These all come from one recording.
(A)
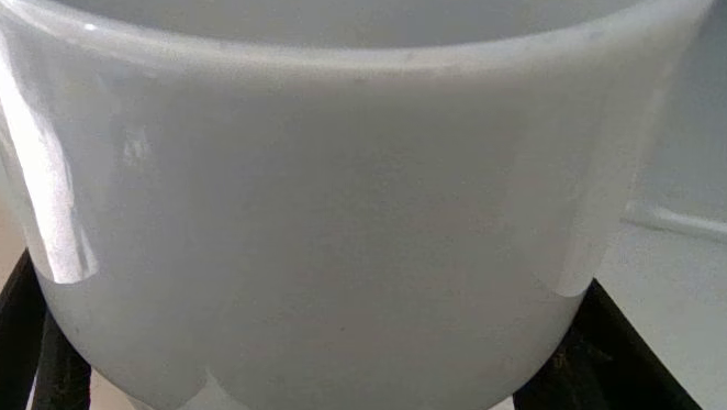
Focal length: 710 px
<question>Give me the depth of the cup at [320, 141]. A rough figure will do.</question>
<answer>5 cm</answer>
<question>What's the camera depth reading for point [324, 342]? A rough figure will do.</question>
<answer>7 cm</answer>
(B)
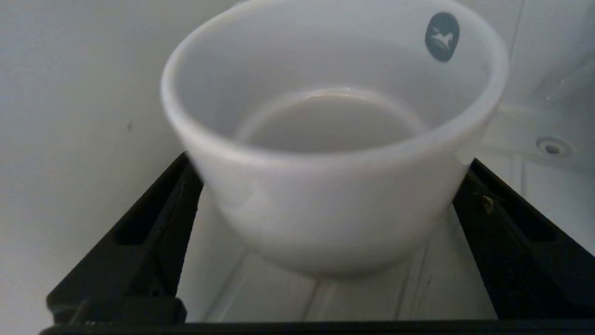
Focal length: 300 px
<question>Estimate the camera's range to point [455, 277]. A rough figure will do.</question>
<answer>11 cm</answer>
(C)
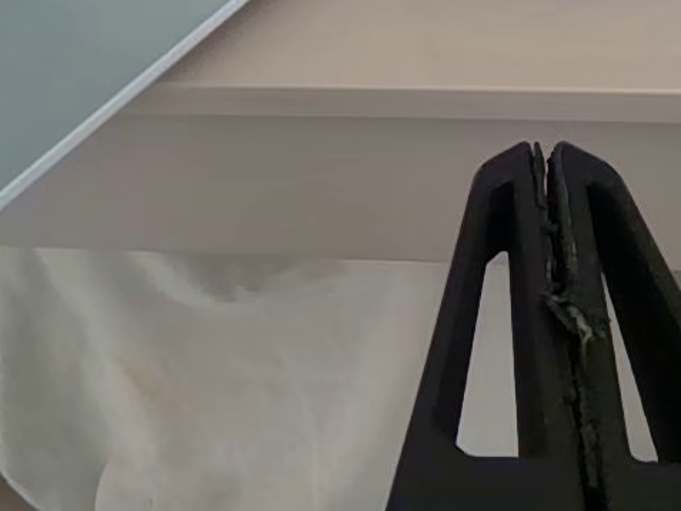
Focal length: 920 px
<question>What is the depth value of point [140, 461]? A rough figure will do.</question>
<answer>74 cm</answer>
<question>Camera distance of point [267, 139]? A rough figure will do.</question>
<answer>39 cm</answer>
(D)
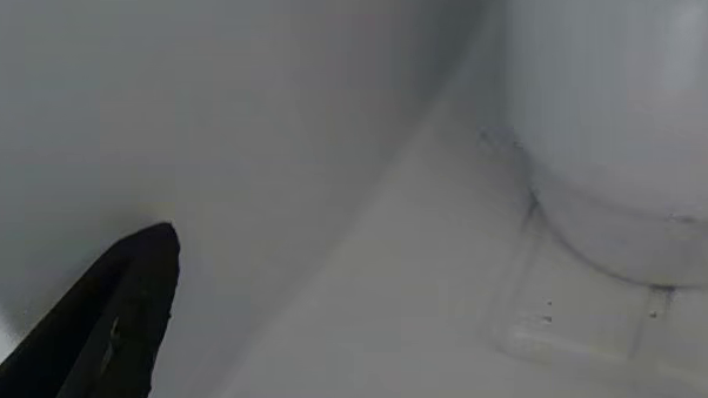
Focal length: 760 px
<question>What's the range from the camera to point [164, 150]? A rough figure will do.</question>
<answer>14 cm</answer>
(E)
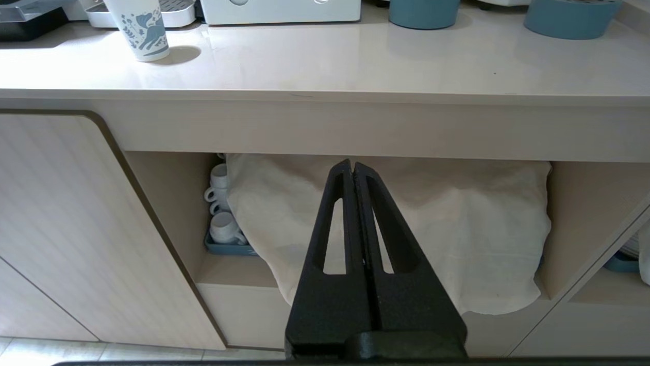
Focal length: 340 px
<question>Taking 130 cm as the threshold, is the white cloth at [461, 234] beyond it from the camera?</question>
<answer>no</answer>
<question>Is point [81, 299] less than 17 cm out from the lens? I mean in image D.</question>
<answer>yes</answer>
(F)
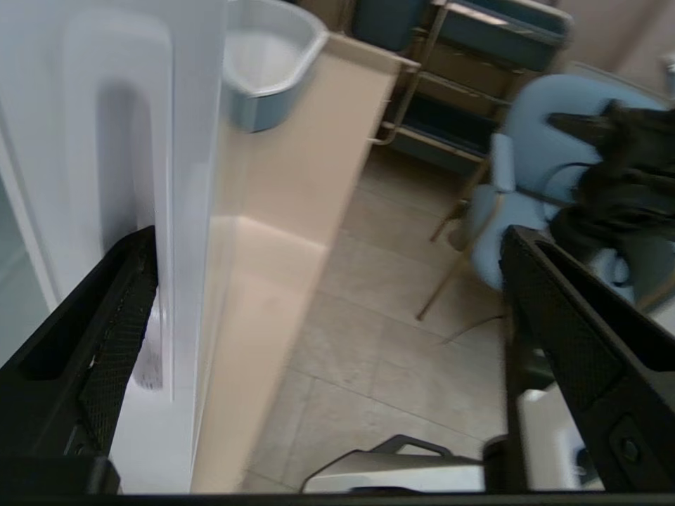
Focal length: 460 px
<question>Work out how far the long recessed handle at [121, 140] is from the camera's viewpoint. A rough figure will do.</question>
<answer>10 cm</answer>
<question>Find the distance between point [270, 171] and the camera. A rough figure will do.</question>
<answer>59 cm</answer>
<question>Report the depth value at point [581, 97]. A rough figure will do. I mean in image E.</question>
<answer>41 cm</answer>
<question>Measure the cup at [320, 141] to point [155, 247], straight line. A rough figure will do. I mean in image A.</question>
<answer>2 cm</answer>
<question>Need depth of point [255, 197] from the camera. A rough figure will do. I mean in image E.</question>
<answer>77 cm</answer>
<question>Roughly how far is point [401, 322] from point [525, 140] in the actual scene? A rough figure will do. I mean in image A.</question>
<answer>2 cm</answer>
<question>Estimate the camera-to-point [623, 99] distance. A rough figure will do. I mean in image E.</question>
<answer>41 cm</answer>
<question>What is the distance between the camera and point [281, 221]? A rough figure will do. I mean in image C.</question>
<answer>42 cm</answer>
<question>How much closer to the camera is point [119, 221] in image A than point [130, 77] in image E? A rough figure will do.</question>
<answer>41 cm</answer>
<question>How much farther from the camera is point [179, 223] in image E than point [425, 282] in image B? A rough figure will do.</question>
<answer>61 cm</answer>
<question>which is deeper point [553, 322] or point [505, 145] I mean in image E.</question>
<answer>point [553, 322]</answer>
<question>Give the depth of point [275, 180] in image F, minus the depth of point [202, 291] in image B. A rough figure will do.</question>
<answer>46 cm</answer>
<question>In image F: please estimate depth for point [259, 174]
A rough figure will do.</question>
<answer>58 cm</answer>
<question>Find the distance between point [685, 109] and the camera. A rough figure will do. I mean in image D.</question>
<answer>14 cm</answer>
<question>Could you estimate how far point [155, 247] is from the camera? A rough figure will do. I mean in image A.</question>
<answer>6 cm</answer>
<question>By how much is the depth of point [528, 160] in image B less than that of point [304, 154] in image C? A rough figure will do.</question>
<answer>25 cm</answer>
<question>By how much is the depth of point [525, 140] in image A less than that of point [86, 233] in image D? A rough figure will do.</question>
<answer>6 cm</answer>
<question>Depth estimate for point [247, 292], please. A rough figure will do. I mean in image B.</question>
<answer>12 cm</answer>
